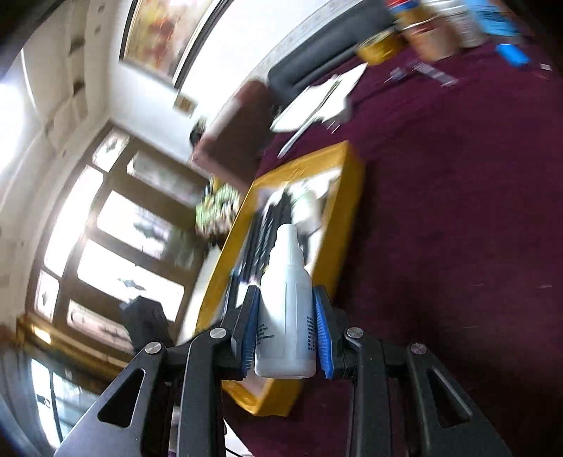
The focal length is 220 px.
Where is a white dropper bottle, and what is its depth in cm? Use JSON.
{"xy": [286, 353], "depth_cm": 8.8}
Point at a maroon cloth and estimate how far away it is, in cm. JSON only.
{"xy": [454, 262], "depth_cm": 12.4}
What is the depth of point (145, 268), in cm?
248.2
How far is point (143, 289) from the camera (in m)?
2.429
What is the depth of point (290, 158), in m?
0.424
